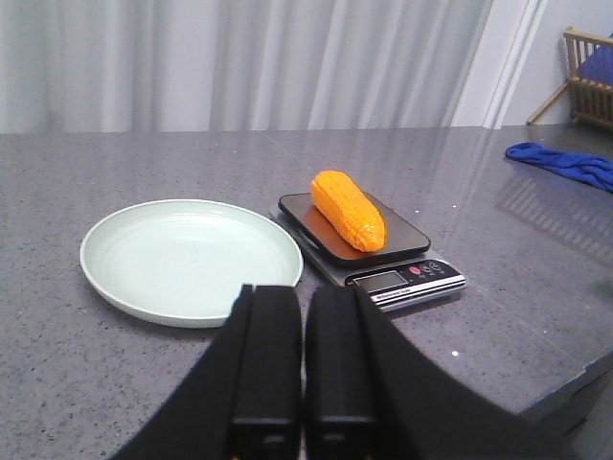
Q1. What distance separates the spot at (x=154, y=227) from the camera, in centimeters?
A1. 48.7 cm

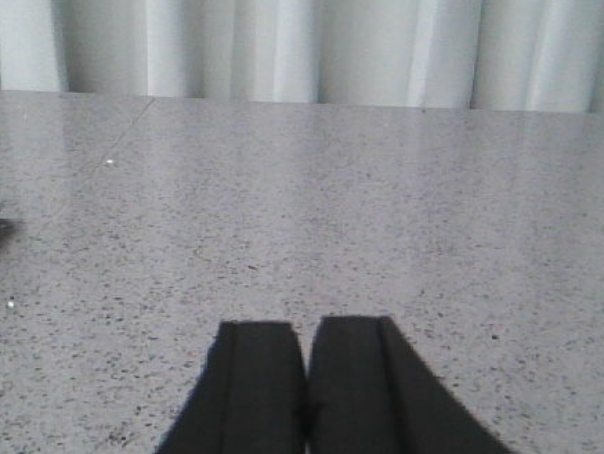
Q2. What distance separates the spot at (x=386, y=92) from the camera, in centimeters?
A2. 69.9 cm

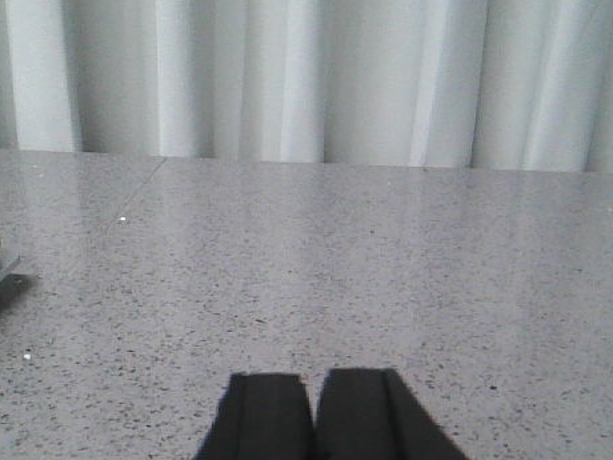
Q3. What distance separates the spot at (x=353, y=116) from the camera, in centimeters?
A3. 70.0 cm

